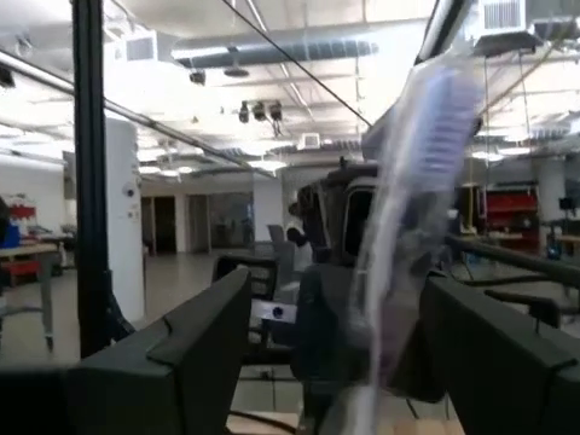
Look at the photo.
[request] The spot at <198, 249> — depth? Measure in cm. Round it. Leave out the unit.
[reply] 563
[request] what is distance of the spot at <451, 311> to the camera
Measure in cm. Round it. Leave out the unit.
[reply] 9
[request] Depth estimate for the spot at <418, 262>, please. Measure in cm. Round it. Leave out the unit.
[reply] 11
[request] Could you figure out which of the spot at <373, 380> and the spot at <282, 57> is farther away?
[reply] spot at <282, 57>
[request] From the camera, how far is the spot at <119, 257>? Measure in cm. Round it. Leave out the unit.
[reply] 421
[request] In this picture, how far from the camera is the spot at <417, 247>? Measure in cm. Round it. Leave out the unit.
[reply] 11
